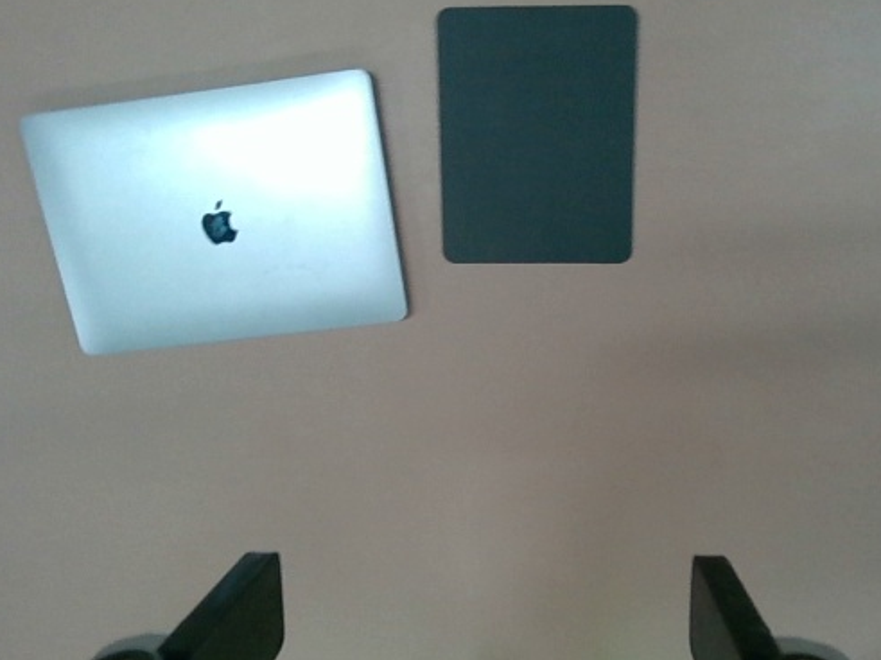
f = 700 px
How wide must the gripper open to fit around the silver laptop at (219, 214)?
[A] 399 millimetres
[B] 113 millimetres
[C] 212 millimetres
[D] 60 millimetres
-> C
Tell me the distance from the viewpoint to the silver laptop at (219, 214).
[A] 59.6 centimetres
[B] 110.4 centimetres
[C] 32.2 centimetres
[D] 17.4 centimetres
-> A
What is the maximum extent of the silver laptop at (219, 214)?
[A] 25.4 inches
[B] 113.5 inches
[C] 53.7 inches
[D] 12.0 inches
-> D
